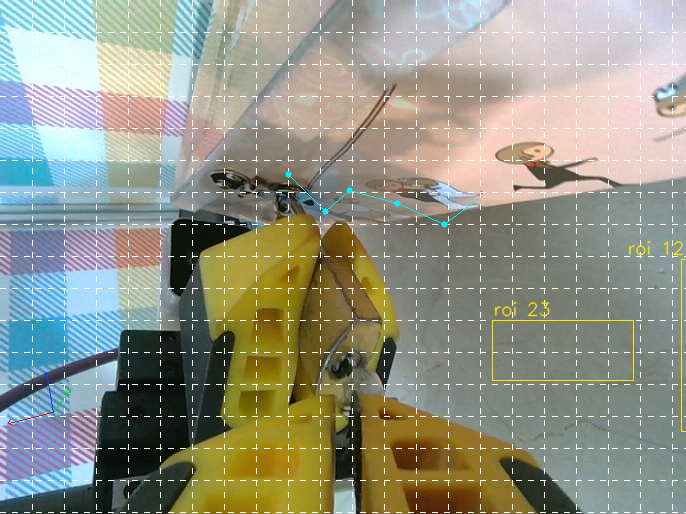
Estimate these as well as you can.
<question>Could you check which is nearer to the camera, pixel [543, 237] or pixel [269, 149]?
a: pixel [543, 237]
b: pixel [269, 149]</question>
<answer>b</answer>
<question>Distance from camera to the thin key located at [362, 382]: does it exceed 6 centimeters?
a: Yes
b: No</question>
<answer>a</answer>
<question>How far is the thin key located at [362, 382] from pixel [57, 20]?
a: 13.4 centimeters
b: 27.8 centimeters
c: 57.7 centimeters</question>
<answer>c</answer>
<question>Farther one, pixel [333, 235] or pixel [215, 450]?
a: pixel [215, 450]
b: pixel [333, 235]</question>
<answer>b</answer>
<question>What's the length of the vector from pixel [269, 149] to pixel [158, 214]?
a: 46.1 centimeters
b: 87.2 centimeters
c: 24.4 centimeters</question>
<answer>b</answer>
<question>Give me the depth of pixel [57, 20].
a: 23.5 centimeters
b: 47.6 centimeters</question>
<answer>b</answer>
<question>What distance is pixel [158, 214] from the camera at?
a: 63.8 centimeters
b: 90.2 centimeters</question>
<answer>b</answer>
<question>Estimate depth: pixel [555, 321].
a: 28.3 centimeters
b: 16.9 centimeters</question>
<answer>b</answer>
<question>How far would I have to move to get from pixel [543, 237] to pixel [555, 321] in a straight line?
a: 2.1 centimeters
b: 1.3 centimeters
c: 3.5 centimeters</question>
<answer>c</answer>
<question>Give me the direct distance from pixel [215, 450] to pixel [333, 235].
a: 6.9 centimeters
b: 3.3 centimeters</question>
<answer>a</answer>
